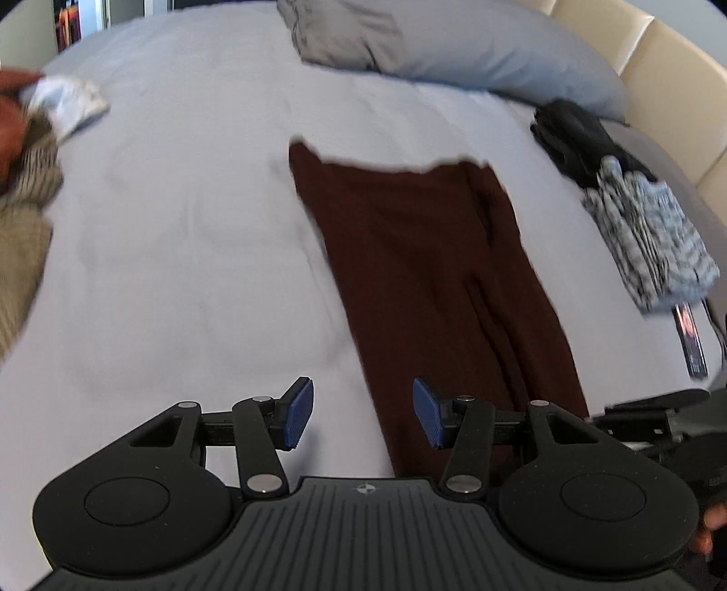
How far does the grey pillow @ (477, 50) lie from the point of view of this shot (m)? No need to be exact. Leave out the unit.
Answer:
0.55
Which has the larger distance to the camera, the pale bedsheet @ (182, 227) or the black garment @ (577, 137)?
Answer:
black garment
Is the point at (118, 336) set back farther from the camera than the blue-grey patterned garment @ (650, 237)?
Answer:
No
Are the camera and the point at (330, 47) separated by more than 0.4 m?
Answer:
Yes
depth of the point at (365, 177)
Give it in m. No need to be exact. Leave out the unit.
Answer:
0.35
